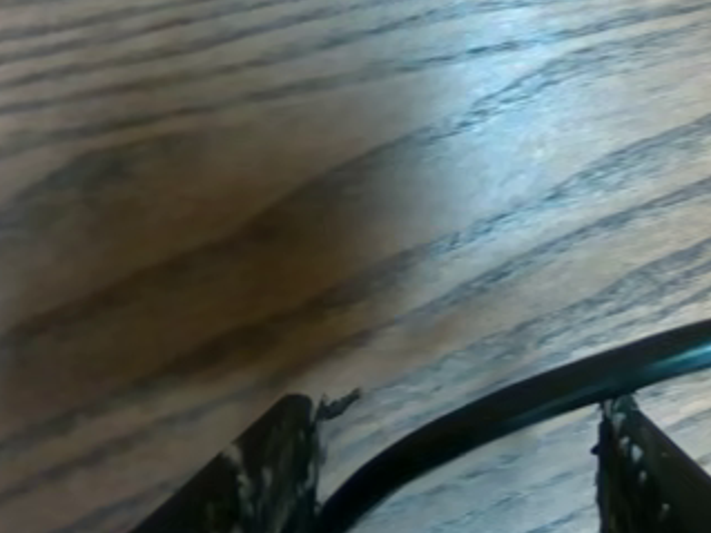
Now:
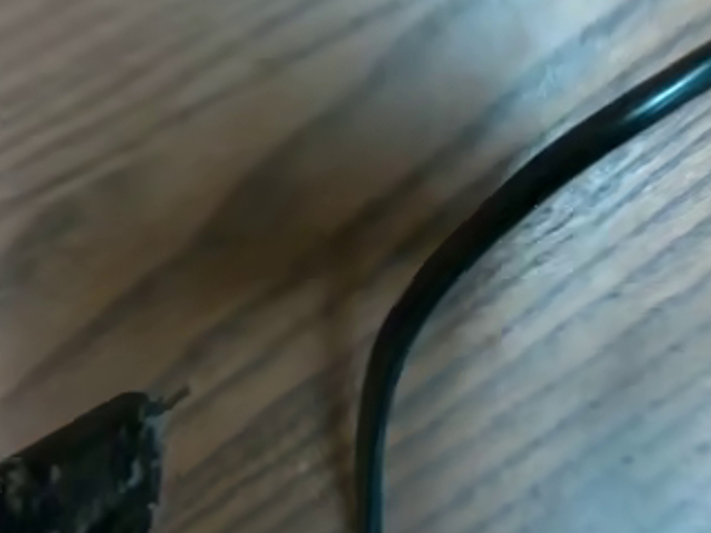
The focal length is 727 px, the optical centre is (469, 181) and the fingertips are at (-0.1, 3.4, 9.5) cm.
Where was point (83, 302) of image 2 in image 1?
[97, 267]
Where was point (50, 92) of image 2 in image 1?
[127, 30]
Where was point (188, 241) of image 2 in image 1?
[235, 230]
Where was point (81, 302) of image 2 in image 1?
[94, 267]
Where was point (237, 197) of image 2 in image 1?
[297, 198]
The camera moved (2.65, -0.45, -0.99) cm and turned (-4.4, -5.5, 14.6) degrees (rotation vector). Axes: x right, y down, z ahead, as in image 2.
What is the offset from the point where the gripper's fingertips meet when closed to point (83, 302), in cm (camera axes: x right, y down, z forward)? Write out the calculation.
In image 1: (97, 267)
Lens distortion: small
Corrected for the turn = (97, 267) rotated by (4.4, 5.5, -14.6) degrees = (208, 287)
Parallax in x = 208 - 83 = 125 px
Pixels from centre = 208 - 469 = -261 px
Depth = (focal length * move right - pixels from centre * move ahead) / parallax = (727 * 2.65 - (-261) * (-0.99)) / 125 = (1926.55 - 258.39) / 125 = 1668.16 / 125 = 13.3 cm
Right of the camera = (x - centre x) * depth / focal length = (83 - 469) * 13.3 / 727 = -7.1 cm
Down from the camera = (y - centre y) * depth / focal length = (302 - 181) * 13.3 / 727 = 2.2 cm
From the fingertips = (right, down, depth) - fingertips = (-7.1, 2.2, 13.3) - (-0.1, 3.4, 9.5) = (-7.0, -1.2, 3.8) cm
Between the fingers? no
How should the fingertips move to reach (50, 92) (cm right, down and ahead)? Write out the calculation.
In image 1: (127, 30)
Lens distortion: small
Corrected for the turn = (127, 30) rotated by (4.4, 5.5, -14.6) degrees = (171, 60)
Parallax in x = 171 - 50 = 121 px
Pixels from centre = 171 - 469 = -298 px
Depth = (focal length * move right - pixels from centre * move ahead) / parallax = (727 * 2.65 - (-298) * (-0.99)) / 121 = (1926.55 - 295.02) / 121 = 1631.53 / 121 = 13.5 cm
Right of the camera = (x - centre x) * depth / focal length = (50 - 469) * 13.5 / 727 = -7.8 cm
Down from the camera = (y - centre y) * depth / focal length = (92 - 181) * 13.5 / 727 = -1.7 cm
From the fingertips = (right, down, depth) - fingertips = (-7.8, -1.7, 13.5) - (-0.1, 3.4, 9.5) = (-7.7, -5.1, 4.0) cm
Between the fingers? no
